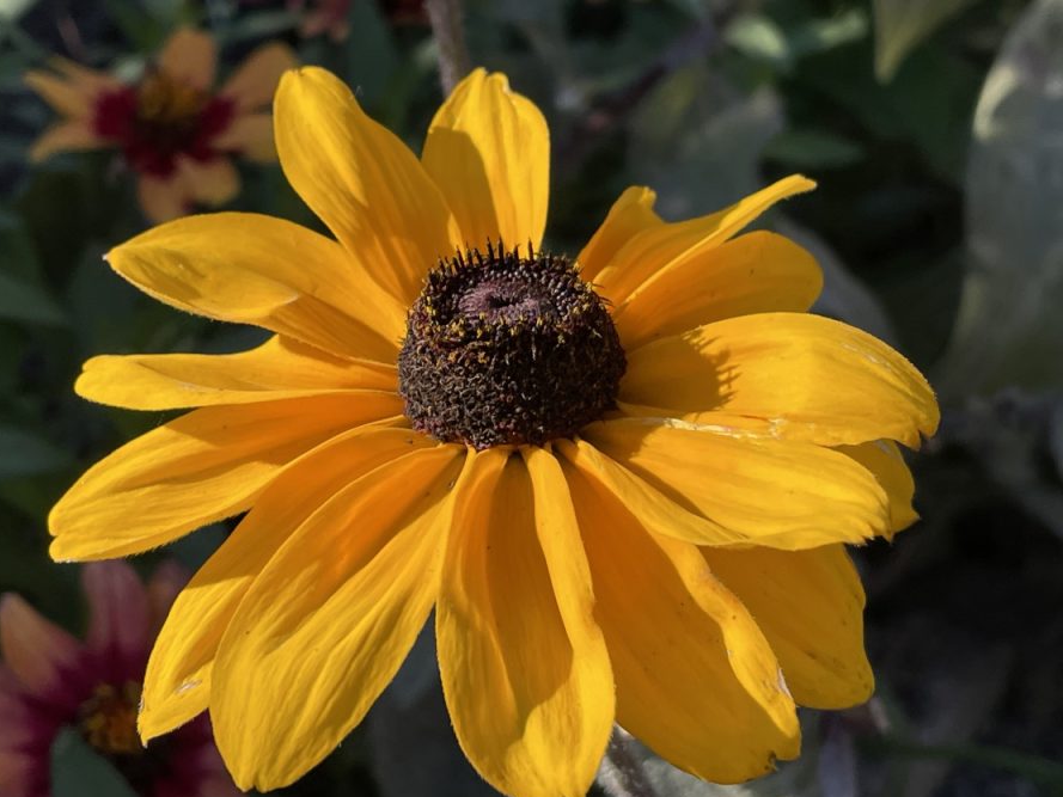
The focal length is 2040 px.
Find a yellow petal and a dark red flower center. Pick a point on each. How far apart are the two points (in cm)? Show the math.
Yellow petal: pixel (521, 635), depth ≈ 20.8 cm
Dark red flower center: pixel (162, 122), depth ≈ 36.3 cm
Offset across the image ≈ 9.8 cm
Depth offset = 36.3 - 20.8 = 15.5 cm
Straight-line distance = sqrt(offset across the image^2 + depth offset^2) = sqrt(9.8^2 + 15.5^2) = 18.3 cm
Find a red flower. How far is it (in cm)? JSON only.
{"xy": [167, 118], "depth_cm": 36.3}
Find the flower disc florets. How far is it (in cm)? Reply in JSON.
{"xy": [507, 350], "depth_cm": 22.0}
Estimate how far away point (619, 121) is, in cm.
36.0
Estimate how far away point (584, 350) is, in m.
0.220
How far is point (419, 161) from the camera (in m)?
0.244
